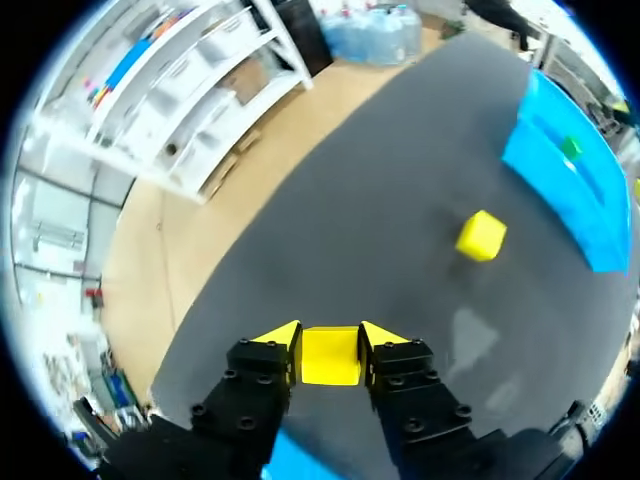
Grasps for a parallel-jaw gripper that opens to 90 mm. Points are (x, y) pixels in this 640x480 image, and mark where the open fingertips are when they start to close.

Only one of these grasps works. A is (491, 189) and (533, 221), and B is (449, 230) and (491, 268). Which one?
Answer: B

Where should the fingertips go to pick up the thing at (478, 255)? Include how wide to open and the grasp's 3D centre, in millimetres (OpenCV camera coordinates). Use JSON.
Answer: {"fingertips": [[453, 224], [497, 253]], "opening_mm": 55, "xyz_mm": [135, -5, 159]}

